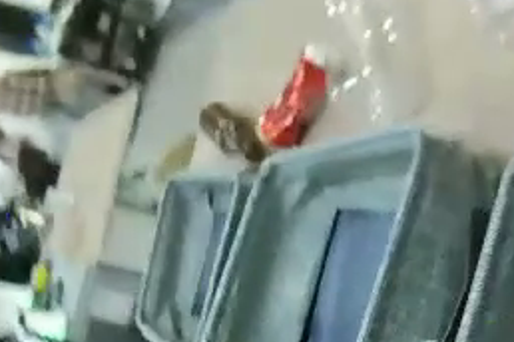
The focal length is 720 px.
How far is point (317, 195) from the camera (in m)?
0.732
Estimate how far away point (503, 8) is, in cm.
54.9
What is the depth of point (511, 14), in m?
0.539
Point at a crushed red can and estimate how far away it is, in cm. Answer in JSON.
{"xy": [287, 118], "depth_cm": 82.1}
